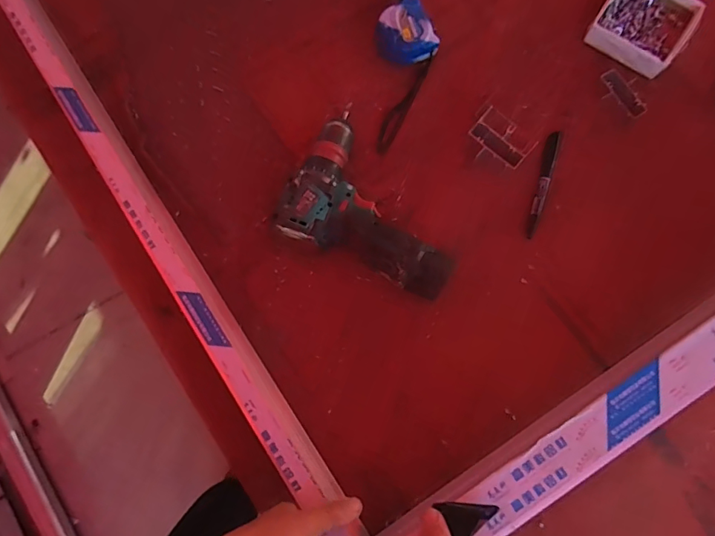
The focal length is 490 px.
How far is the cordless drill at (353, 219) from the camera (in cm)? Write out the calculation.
Edges: (292, 175), (451, 276)
Physical size ~ 20.9 cm
Apparent size = sqrt((451 - 292)**2 + (276 - 175)**2) = 188 px
Depth = focal length * physical size / apparent size = 490 * 20.9 / 188 = 54.5 cm
